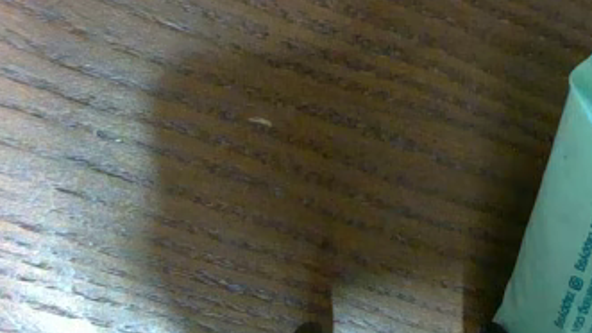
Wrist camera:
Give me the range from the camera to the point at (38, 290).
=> Approximately 3.7 inches.
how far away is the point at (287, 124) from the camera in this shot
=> Approximately 3.4 inches.
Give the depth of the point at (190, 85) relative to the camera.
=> Approximately 3.3 inches.
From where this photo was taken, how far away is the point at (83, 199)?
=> Approximately 3.5 inches.
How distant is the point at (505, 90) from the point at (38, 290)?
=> Approximately 3.0 inches.
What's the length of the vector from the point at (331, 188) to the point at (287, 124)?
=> Approximately 0.5 inches.
